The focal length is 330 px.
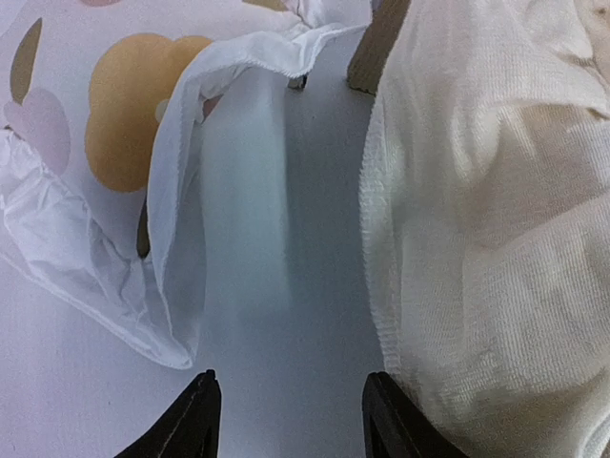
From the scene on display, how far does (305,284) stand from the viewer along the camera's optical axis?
150mm

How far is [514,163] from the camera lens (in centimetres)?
5.1

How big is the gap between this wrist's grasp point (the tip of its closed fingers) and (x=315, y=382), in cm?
4.9

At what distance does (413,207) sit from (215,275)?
9.6cm

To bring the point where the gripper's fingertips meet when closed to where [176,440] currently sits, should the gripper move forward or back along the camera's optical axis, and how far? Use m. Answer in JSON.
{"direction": "back", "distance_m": 0.032}

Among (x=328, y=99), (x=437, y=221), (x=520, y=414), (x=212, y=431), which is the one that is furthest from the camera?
(x=328, y=99)

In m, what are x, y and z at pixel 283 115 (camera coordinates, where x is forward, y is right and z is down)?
(0.175, -0.007, -0.060)

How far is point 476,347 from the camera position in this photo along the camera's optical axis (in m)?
0.052

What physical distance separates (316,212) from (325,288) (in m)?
0.038

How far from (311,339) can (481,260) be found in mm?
103

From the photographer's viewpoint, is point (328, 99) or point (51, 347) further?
point (328, 99)

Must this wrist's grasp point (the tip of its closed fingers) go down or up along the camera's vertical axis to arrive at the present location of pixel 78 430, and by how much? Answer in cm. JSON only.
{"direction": "down", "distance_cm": 4.2}

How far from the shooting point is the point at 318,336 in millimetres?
144

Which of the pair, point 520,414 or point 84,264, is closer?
point 520,414

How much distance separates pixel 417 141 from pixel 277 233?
96mm

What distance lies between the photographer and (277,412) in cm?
12.9

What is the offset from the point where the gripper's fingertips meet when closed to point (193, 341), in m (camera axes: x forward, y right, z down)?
(0.036, -0.044, -0.002)

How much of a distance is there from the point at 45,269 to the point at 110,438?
84mm

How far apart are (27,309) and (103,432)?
0.068m

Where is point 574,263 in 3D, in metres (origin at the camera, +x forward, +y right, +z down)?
(0.040, 0.046, 0.007)

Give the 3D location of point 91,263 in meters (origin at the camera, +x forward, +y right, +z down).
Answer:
(0.124, -0.091, 0.018)

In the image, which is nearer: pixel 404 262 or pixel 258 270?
pixel 404 262

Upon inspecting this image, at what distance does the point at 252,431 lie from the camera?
12.4 cm

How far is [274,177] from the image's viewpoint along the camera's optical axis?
0.163m

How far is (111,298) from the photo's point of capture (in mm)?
124

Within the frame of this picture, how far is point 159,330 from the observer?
12.2cm

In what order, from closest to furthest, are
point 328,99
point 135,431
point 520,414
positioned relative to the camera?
point 520,414
point 135,431
point 328,99
